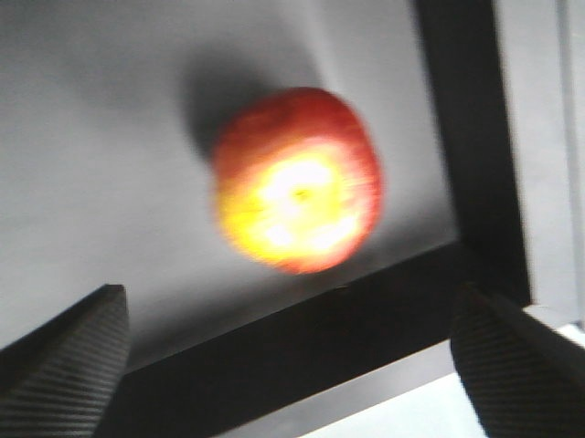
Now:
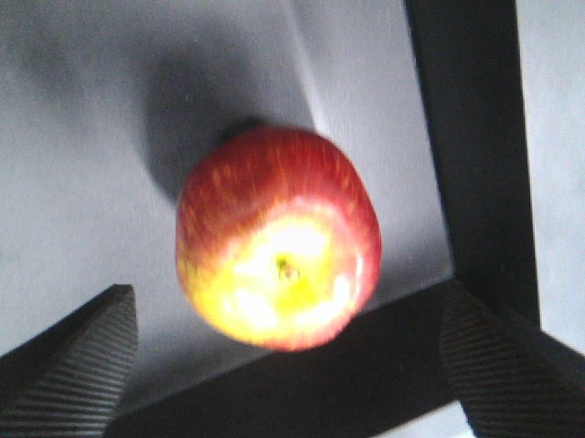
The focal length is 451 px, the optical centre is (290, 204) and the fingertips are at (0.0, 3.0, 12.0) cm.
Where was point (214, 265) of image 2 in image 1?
[243, 192]
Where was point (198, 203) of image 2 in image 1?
[230, 144]
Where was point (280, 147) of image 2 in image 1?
[295, 98]
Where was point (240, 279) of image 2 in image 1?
[263, 203]
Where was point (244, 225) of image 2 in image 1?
[267, 160]
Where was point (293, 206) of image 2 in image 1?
[306, 143]
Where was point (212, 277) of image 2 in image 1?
[241, 203]
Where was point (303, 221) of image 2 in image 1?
[315, 155]
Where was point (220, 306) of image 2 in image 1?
[247, 227]
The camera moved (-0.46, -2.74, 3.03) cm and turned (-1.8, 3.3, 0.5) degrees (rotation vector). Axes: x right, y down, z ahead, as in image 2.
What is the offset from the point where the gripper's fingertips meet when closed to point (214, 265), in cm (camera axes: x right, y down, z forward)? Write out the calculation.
In image 1: (243, 192)
Lens distortion: small
With the camera's turn undone = (243, 192) rotated by (1.8, -3.3, -0.5) degrees = (216, 178)
Shift in y = 178 - 265 = -87 px
Pixels from centre = 178 - 204 = -26 px
Depth = (focal length · move down - pixels from centre · move ahead) / shift = (451 · (-2.74) - (-26) · 3.03) / (-87) = (-1235.74 - (-78.78)) / (-87) = -1156.96 / (-87) = 13.3 cm
Right of the camera = (x - centre x) · depth / focal length = (214 - 290) · 13.3 / 451 = -2.2 cm
Down from the camera = (y - centre y) · depth / focal length = (265 - 204) · 13.3 / 451 = 1.8 cm
From the fingertips = (right, down, depth) - fingertips = (-2.2, 1.8, 13.3) - (0.0, 3.0, 12.0) = (-2.2, -1.2, 1.3) cm
Between the fingers? no
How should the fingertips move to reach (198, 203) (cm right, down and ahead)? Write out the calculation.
In image 1: (230, 144)
Lens distortion: small
With the camera's turn undone = (230, 144) rotated by (1.8, -3.3, -0.5) degrees = (202, 130)
Shift in y = 130 - 203 = -73 px
Pixels from centre = 130 - 204 = -74 px
Depth = (focal length · move down - pixels from centre · move ahead) / shift = (451 · (-2.74) - (-74) · 3.03) / (-73) = (-1235.74 - (-224.22)) / (-73) = -1011.52 / (-73) = 13.9 cm
Right of the camera = (x - centre x) · depth / focal length = (198 - 290) · 13.9 / 451 = -2.8 cm
Down from the camera = (y - centre y) · depth / focal length = (203 - 204) · 13.9 / 451 = 0.0 cm
From the fingertips = (right, down, depth) - fingertips = (-2.8, 0.0, 13.9) - (0.0, 3.0, 12.0) = (-2.8, -3.0, 1.9) cm
Between the fingers? no
